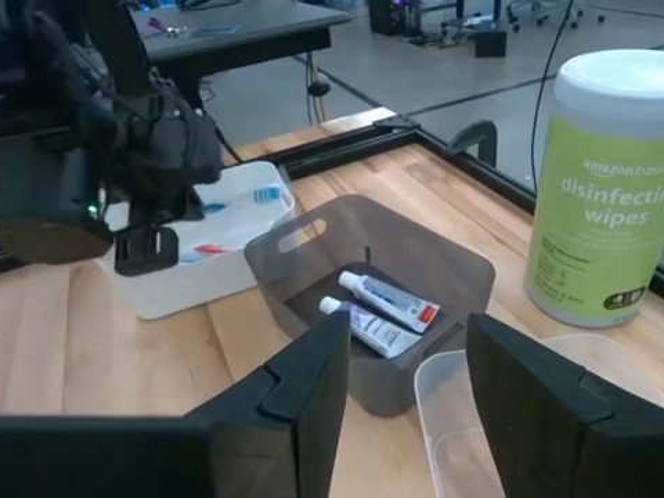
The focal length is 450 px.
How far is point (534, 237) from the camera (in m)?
0.409
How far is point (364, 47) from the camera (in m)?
4.619
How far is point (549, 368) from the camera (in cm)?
7.5
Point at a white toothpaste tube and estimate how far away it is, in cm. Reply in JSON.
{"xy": [408, 309], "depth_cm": 42.4}
